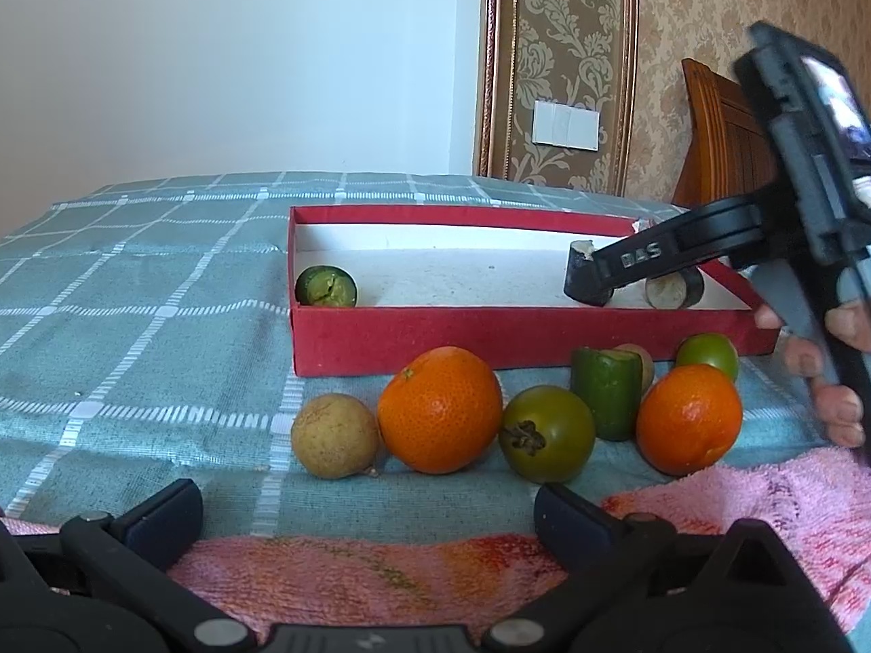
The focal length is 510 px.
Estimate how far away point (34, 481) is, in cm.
15.1
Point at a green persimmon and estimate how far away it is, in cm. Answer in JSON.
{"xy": [548, 434], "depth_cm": 15.5}
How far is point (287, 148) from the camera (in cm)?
87.5
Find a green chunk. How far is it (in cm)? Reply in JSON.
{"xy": [608, 390], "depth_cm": 18.2}
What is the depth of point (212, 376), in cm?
22.1
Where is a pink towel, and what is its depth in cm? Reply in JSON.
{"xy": [384, 574], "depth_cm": 11.8}
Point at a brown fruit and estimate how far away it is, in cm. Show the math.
Pixel: (334, 436)
Endpoints: (291, 445), (378, 427)
Size in pixels = sqrt((378 - 291)**2 + (445 - 427)**2) = 89 px
True size ~ 2.9 cm
Distance = focal length * true size / size in pixels = 510 * 2.9 / 89 = 16.6 cm
